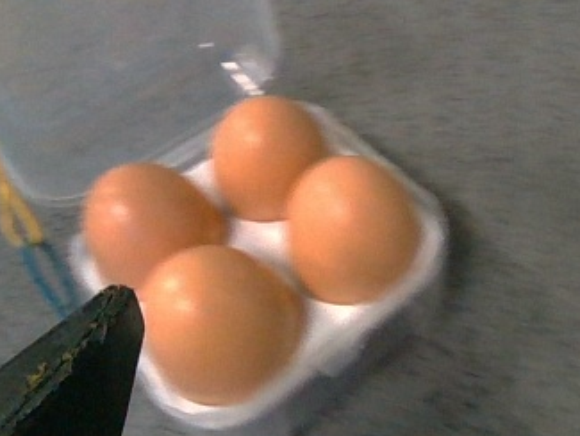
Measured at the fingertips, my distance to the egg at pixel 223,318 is 91 mm.
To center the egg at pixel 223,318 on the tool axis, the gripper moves 42 mm to the left and 57 mm down.
